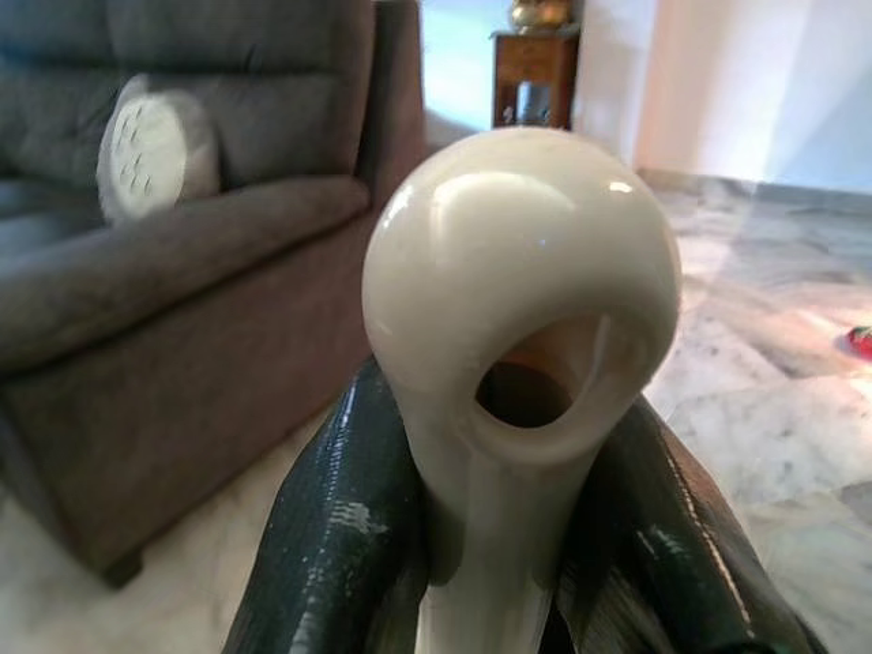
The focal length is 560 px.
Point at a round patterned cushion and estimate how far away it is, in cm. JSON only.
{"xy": [151, 149], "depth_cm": 97.8}
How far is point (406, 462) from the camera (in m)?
0.063
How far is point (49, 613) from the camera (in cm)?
86.3
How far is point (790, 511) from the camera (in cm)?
100.2
